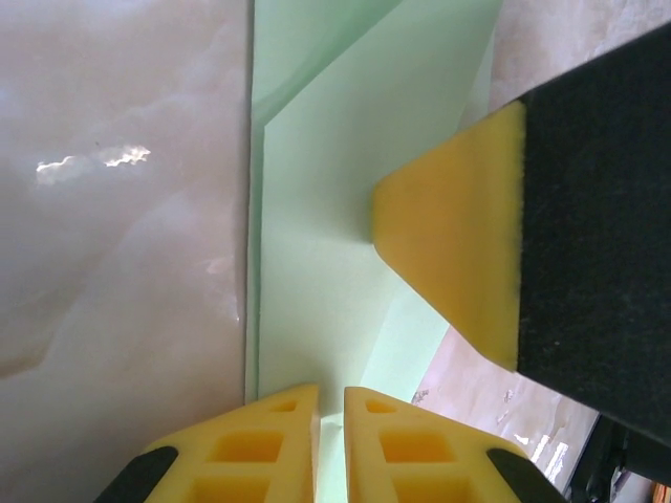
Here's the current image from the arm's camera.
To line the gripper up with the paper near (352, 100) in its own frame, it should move 0.4 cm to the right and 6.3 cm up.
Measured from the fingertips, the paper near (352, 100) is 7.0 cm away.
